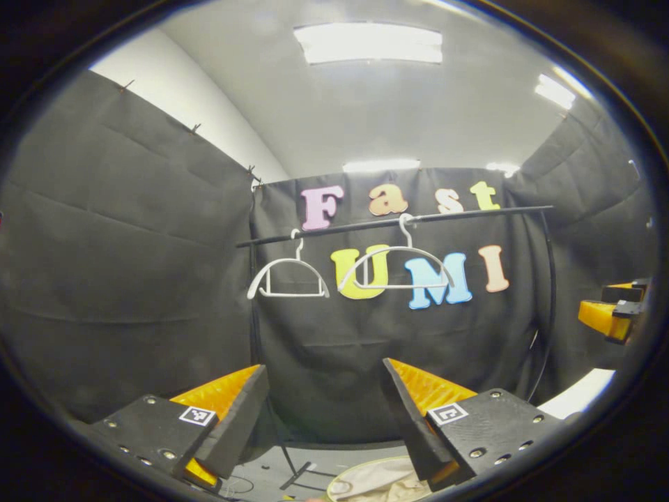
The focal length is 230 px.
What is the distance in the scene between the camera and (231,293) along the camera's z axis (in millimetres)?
1086

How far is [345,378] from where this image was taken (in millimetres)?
1011

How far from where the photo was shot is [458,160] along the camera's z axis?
246.3cm

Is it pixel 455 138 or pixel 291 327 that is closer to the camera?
pixel 291 327

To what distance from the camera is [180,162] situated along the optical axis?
33.68 inches

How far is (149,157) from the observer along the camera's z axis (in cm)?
64.7

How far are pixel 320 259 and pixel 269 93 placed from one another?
2041 millimetres

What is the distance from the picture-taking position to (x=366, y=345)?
1.077m

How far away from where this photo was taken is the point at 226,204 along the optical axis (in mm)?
1206

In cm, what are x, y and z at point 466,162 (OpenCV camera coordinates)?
(185.1, -138.4, 247.8)

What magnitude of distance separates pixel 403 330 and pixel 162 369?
1.164 metres

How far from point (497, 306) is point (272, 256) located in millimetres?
1452

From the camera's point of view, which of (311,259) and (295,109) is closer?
(311,259)

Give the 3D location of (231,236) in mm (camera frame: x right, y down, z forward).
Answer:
(-601, -96, 1197)

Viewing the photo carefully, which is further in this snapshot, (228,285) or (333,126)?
(333,126)

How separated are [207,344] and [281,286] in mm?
558

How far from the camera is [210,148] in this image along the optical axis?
109.9 cm

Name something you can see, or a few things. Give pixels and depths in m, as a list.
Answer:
- black rail [391,222]: 0.570 m
